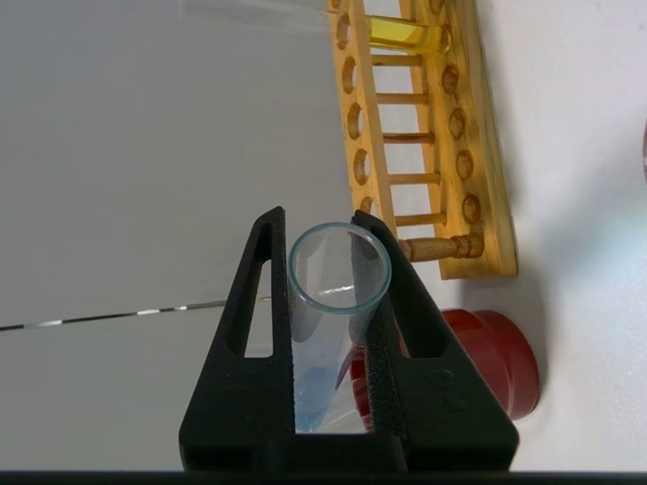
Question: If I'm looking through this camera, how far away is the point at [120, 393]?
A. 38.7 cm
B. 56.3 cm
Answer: A

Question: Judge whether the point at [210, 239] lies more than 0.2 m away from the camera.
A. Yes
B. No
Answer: A

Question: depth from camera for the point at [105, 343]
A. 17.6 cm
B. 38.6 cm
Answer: B

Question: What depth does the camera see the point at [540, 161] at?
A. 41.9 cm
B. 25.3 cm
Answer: B

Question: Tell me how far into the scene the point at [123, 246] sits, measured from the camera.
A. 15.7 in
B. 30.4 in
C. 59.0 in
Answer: A

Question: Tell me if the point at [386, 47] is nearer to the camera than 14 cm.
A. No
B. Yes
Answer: A

